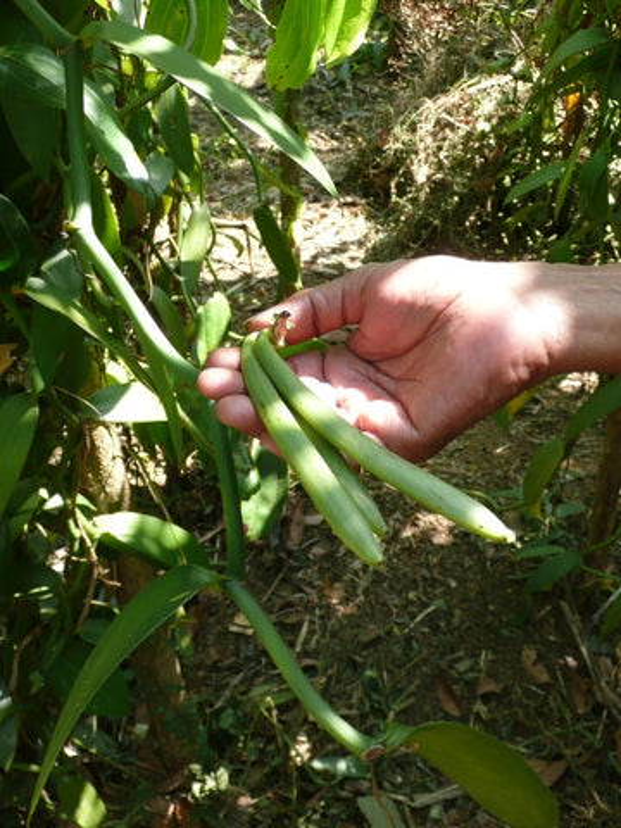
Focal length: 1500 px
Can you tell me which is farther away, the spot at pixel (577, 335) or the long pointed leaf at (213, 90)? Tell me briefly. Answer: The more distant is the spot at pixel (577, 335).
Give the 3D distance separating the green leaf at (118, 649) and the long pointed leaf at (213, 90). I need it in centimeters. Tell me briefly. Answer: Close to 25.9 cm.
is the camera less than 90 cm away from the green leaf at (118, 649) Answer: Yep.
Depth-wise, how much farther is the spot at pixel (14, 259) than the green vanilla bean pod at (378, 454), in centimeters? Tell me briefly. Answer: It's 11.2 cm deeper.
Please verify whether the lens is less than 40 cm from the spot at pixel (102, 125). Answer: Nope.
